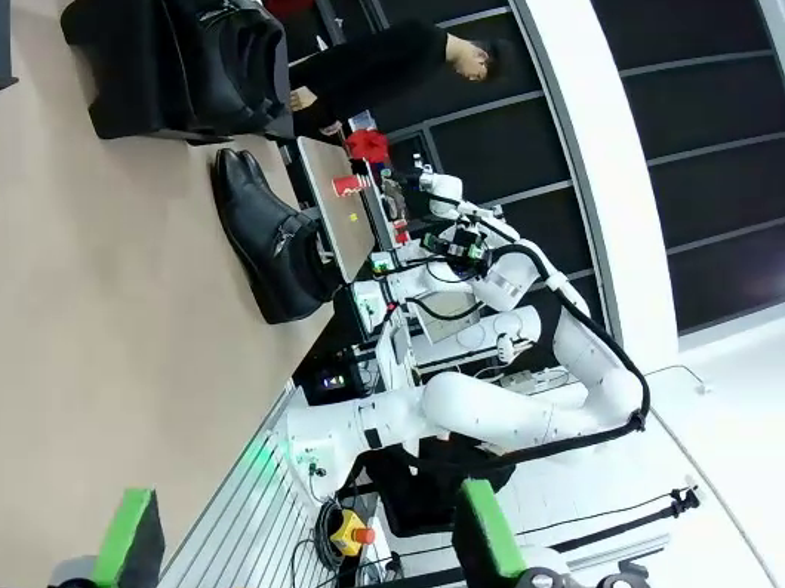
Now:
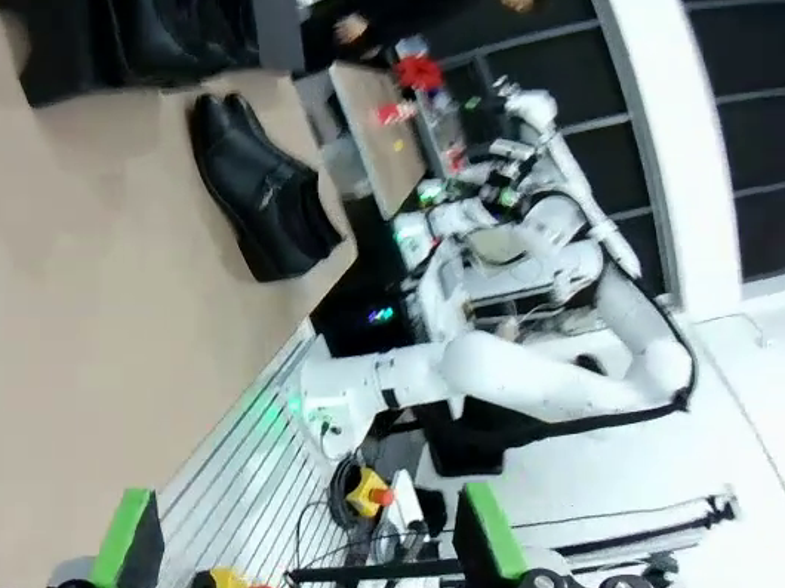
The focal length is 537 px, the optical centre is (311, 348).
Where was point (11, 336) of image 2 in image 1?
[93, 339]
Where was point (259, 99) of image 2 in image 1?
[261, 160]
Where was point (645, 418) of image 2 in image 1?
[603, 439]
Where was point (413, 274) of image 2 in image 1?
[368, 339]
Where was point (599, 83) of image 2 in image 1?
[542, 151]
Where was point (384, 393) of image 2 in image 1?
[367, 433]
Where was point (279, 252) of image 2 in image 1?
[288, 296]
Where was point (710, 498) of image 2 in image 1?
[673, 493]
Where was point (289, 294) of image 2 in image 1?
[289, 338]
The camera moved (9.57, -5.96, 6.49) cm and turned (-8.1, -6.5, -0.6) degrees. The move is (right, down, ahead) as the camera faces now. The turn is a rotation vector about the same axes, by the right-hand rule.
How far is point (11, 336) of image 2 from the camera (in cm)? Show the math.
In image 1: (93, 339)
Lens distortion: too large to triangulate
Estimated depth ~ 35.8 cm
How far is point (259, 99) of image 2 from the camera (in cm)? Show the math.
In image 1: (261, 160)
Lens distortion: too large to triangulate
Estimated depth ~ 83.3 cm
